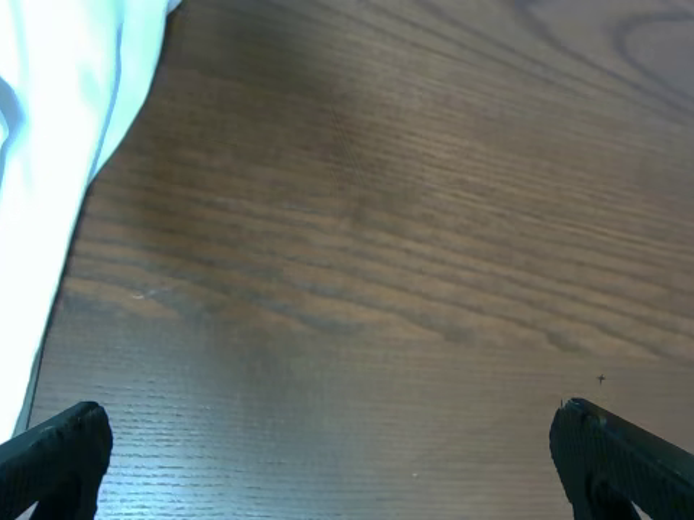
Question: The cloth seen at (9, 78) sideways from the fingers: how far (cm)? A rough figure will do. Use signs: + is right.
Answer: -15

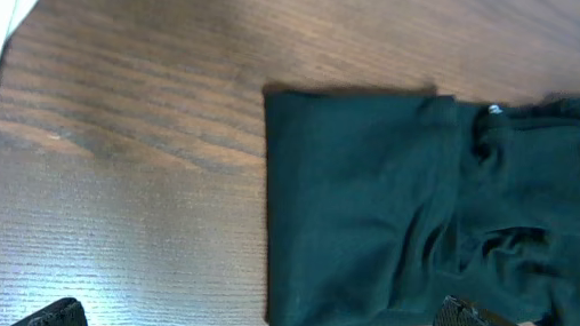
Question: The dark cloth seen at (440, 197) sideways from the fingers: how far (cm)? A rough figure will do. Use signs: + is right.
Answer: +16

